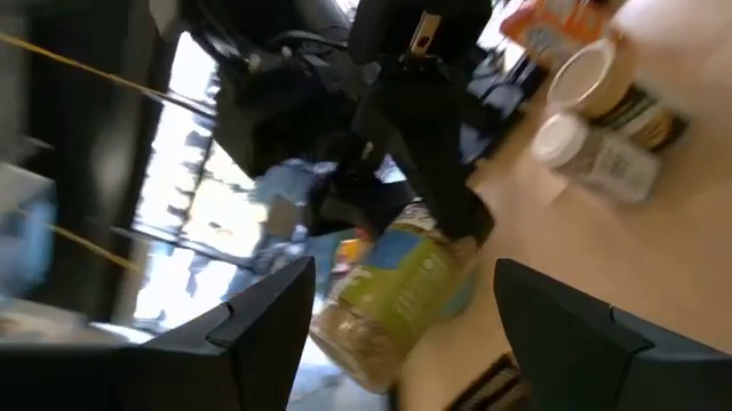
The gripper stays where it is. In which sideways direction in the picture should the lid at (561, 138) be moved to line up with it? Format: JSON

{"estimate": "left"}

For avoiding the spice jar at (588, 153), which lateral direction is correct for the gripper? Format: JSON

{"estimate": "left"}

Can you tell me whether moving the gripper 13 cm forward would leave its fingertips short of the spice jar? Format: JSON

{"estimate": true}

